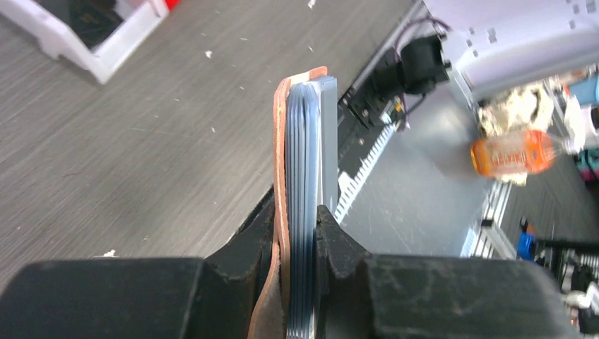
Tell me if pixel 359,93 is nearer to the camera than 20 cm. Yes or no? No.
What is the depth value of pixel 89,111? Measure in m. Approx. 0.332 m.
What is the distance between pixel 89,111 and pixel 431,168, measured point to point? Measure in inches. Approx. 24.9 in.
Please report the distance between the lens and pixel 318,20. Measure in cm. Approx. 54.2 cm.
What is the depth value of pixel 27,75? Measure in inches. Approx. 12.1 in.
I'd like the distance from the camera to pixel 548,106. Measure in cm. Approx. 85.3 cm.
